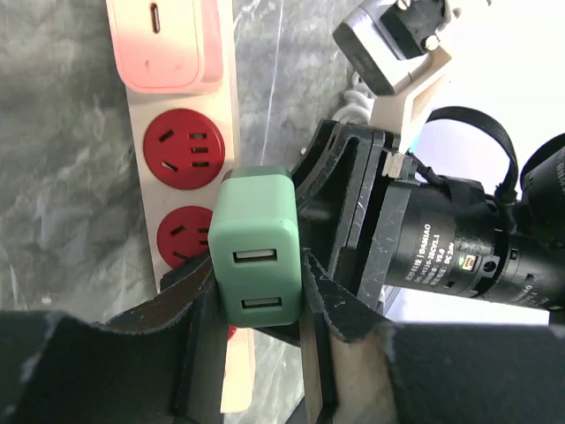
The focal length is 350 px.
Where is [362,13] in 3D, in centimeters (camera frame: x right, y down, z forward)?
(3.4, -8.3, 14.2)

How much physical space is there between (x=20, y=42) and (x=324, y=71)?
24.6cm

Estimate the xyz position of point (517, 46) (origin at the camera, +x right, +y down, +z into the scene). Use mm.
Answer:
(346, -245, 499)

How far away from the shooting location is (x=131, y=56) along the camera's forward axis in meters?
0.115

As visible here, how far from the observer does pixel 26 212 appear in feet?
0.456

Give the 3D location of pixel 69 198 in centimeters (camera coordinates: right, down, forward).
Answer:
(-9.4, -0.7, 15.2)

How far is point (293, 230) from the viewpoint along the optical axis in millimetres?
104

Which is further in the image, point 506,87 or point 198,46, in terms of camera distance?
point 506,87

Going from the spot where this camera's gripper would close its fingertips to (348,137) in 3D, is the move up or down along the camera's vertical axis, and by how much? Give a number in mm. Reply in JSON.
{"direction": "up", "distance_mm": 48}

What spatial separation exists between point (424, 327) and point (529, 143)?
0.632 meters

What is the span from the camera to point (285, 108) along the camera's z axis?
279 millimetres

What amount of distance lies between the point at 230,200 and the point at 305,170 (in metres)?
0.085

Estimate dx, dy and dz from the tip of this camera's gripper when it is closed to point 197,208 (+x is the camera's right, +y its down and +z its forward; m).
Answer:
(-0.033, -0.021, 0.011)

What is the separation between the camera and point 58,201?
149 mm

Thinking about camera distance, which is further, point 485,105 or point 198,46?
point 485,105

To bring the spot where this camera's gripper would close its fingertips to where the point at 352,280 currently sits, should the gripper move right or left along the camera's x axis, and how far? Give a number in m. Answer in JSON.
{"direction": "right", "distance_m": 0.038}

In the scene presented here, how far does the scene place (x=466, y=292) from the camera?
174 mm

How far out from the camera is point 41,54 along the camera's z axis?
0.444 feet

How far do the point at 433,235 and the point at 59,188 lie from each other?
17.0 cm

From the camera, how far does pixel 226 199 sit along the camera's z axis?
0.114 meters

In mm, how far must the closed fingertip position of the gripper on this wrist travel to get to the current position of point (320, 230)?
26

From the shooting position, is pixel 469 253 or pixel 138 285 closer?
pixel 469 253

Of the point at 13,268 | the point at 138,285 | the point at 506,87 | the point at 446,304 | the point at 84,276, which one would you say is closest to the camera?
the point at 13,268

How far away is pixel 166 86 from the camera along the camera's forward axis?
11.7 cm

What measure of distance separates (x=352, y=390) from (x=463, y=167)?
641 mm

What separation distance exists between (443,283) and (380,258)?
1.74 inches

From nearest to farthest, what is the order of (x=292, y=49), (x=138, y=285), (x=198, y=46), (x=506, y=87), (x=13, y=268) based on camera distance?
(x=198, y=46)
(x=13, y=268)
(x=138, y=285)
(x=292, y=49)
(x=506, y=87)
